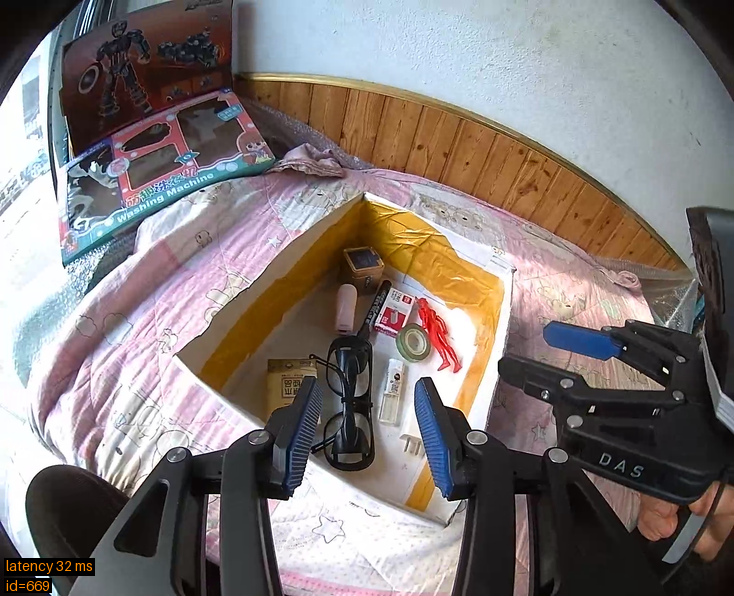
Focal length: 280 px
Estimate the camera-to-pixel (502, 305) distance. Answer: 29.9 centimeters
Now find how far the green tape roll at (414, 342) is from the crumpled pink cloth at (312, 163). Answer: 44.0 centimeters
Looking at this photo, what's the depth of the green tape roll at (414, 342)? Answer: 35.3 centimeters
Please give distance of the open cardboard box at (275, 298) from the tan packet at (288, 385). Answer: 9.2 centimeters
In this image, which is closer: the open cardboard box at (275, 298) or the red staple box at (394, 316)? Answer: the open cardboard box
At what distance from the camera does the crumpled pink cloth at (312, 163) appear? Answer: 54.0 centimeters
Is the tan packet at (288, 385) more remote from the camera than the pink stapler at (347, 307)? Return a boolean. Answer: false
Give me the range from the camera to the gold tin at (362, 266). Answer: 36.8 centimeters
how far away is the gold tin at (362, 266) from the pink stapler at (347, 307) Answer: 6.2 centimeters
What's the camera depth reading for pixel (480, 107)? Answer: 49.2 centimeters
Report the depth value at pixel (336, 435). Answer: 25.9 centimeters
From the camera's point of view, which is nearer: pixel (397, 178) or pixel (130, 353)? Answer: pixel (130, 353)
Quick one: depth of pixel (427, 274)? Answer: 40.1 centimeters
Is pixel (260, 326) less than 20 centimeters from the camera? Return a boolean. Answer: false
